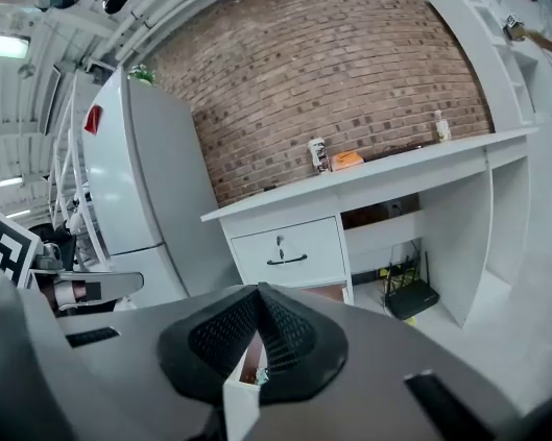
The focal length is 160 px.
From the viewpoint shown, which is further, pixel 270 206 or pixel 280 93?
pixel 280 93

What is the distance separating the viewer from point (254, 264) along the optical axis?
455 millimetres

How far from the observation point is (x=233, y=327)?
78 millimetres

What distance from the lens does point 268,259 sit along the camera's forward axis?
0.439m

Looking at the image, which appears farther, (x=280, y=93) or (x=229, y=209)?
(x=280, y=93)

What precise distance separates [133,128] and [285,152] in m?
0.760

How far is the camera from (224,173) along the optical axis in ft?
3.162

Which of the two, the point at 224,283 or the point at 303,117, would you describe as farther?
the point at 224,283

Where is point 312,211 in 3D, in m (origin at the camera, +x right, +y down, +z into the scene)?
(0.087, -0.022, 0.374)

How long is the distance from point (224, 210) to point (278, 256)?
191mm

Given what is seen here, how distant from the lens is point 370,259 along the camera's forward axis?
2.785 feet

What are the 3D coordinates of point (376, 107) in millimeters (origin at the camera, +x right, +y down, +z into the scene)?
(574, -604, 682)

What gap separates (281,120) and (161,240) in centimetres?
86.1

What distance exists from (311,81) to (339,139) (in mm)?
375

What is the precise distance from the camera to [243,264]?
46.4 cm

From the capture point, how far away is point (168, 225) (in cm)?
56.0

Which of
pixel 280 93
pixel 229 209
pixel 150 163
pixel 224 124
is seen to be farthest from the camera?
pixel 224 124

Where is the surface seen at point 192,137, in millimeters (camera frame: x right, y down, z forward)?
(-509, -513, 809)

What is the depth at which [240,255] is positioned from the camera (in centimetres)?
45.8

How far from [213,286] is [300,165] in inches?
31.87

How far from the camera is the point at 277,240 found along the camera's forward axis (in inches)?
15.86

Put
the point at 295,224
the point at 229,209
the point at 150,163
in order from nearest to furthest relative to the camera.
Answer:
the point at 229,209
the point at 295,224
the point at 150,163

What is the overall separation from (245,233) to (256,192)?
1.868 ft
